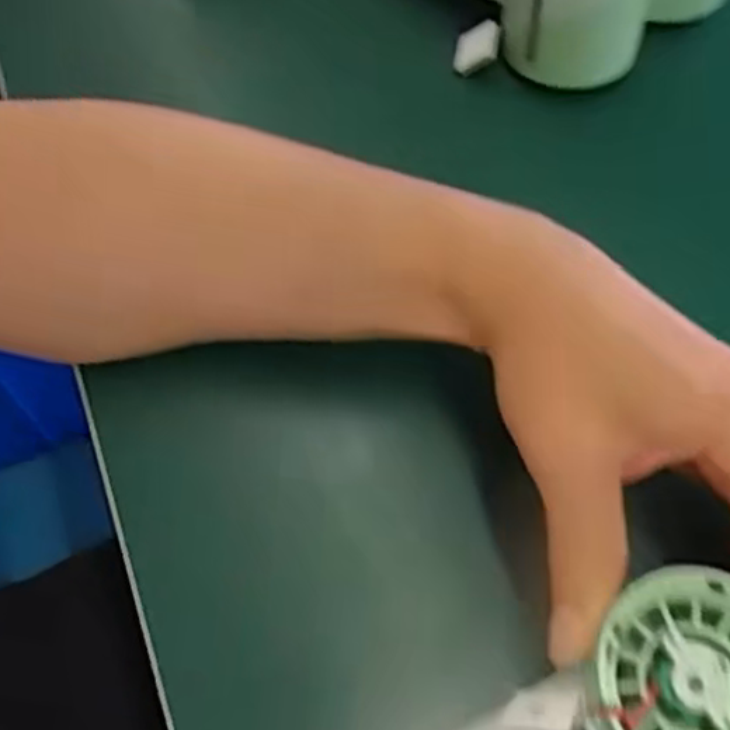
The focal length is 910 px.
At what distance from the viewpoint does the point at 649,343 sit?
286mm

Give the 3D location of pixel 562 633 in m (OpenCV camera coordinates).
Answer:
(0.060, 0.082, 0.288)

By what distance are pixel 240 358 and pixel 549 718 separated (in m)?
0.177

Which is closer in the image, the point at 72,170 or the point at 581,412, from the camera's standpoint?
the point at 581,412

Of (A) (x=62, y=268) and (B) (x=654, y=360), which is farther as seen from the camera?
(A) (x=62, y=268)

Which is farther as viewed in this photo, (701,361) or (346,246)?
(346,246)

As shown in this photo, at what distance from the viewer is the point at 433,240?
1.011 feet

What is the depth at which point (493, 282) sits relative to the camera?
29.8 centimetres

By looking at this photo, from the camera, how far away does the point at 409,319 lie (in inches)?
12.57

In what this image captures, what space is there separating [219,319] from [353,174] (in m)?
0.076

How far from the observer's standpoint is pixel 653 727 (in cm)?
27.8

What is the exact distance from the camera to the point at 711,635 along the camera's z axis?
291mm

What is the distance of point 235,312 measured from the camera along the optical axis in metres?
0.347

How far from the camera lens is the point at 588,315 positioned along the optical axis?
0.948 feet

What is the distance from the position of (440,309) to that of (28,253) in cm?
15.9

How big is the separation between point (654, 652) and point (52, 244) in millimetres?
254

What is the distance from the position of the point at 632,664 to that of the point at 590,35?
262mm

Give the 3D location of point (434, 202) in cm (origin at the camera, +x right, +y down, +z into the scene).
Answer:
(2.4, -5.6, 31.5)

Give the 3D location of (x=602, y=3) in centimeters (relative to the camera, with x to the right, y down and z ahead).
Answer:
(10.0, -15.3, 38.4)

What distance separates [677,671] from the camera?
287mm

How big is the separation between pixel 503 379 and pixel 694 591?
86mm
